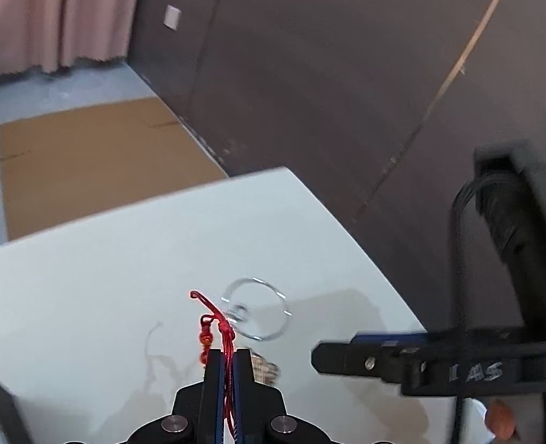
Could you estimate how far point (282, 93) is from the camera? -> roughly 811 mm
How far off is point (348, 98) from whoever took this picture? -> roughly 679 mm
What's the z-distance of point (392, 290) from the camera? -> roughly 306 mm
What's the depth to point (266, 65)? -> roughly 823 mm
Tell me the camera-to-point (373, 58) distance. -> roughly 605 mm
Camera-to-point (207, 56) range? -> roughly 989 mm
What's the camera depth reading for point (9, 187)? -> roughly 722 mm
